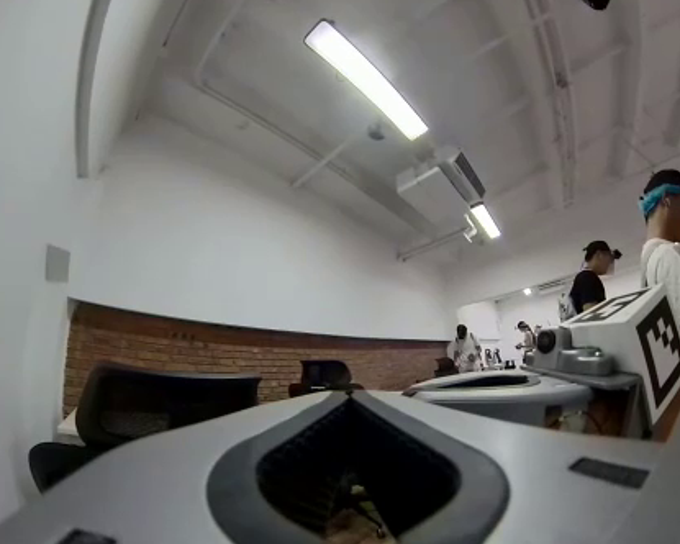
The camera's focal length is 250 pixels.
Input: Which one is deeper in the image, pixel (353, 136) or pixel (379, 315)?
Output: pixel (379, 315)
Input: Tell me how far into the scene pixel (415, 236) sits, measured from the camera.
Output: around 14.3 feet
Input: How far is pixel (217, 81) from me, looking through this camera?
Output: around 6.0 feet
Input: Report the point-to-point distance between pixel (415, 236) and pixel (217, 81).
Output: around 12.4 feet
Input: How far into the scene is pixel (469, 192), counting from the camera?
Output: around 8.8 feet
